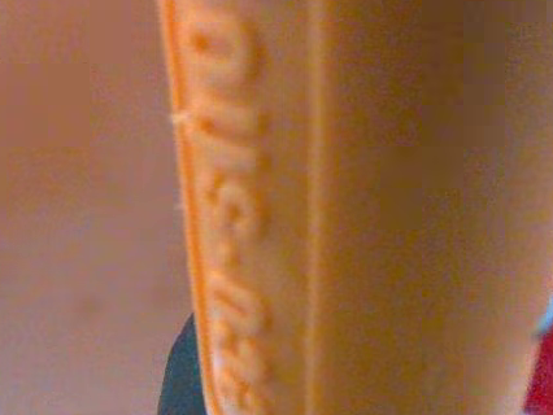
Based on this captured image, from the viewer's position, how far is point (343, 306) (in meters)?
0.054

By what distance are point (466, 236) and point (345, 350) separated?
0.69 inches

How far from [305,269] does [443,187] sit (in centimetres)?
1.6

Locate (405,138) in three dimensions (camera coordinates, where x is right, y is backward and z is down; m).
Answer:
(0.011, -0.046, -0.006)

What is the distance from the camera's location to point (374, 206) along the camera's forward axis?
1.94 inches

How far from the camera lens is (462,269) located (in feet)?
0.170

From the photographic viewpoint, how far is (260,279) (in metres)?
0.058

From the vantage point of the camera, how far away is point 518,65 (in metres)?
0.043

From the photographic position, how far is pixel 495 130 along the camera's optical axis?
0.150 feet

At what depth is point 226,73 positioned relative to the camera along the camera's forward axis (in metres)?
0.050

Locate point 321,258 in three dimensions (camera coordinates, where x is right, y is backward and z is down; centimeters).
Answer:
(0.4, -5.3, 0.5)

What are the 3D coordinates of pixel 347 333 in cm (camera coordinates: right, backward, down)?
(0.7, -5.6, 1.3)

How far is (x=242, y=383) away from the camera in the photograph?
6.5cm

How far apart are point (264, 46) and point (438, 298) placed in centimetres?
3.0

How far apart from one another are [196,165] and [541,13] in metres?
0.035

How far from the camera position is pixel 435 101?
0.146ft

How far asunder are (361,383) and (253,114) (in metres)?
0.031

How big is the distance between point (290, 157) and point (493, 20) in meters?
0.020
